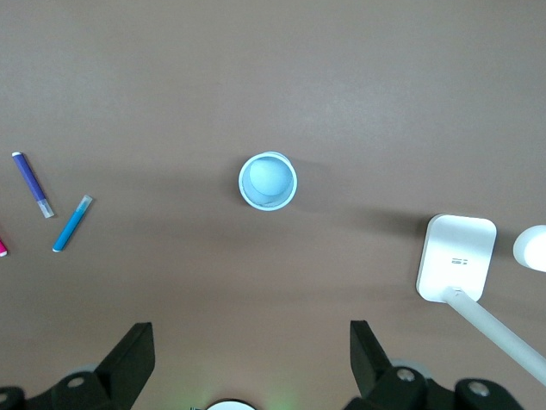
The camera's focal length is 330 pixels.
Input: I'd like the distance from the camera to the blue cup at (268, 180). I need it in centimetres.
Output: 60.4 cm
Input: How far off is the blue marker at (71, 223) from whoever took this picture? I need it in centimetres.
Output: 63.5 cm
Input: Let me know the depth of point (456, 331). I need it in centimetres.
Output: 64.8 cm
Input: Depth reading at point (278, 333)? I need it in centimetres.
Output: 66.9 cm
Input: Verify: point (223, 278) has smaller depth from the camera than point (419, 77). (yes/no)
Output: No
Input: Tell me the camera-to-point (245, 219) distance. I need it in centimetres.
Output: 62.8 cm
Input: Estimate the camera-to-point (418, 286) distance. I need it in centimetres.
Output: 62.1 cm
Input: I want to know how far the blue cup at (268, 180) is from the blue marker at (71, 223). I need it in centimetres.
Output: 38.8 cm
